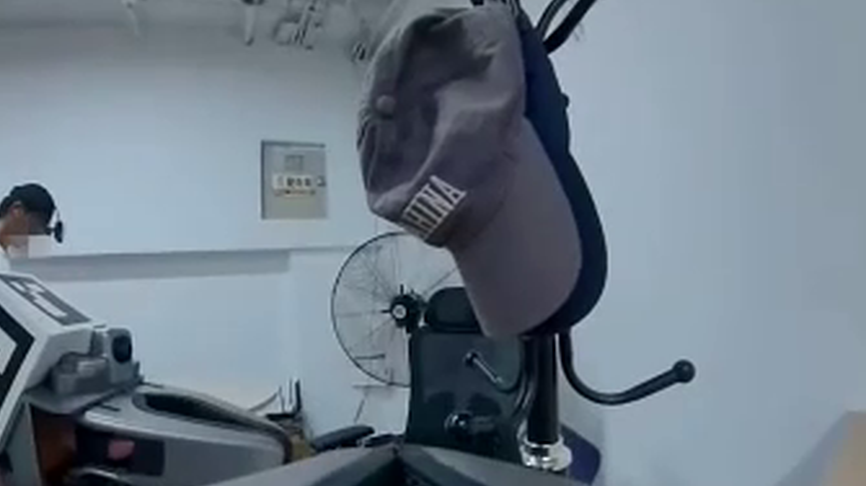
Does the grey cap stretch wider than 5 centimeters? yes
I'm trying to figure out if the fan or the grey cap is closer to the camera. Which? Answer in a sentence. Of the fan and the grey cap, nearest the camera position is the grey cap.
